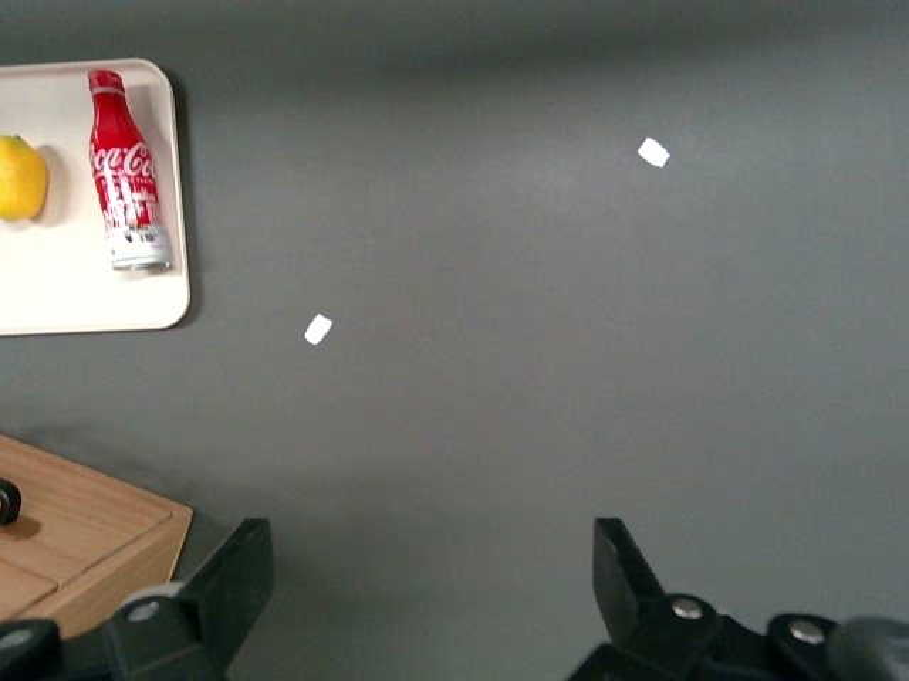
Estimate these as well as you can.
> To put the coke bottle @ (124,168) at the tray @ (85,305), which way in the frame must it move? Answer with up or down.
down
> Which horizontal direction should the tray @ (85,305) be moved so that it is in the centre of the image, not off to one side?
right
